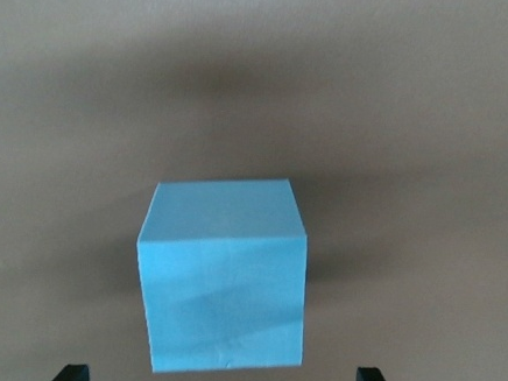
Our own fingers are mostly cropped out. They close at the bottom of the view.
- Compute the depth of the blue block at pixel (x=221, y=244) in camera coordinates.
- 6 inches or so.
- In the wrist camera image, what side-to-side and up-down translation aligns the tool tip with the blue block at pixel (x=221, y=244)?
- Roughly 0 inches to the left and 2 inches up.
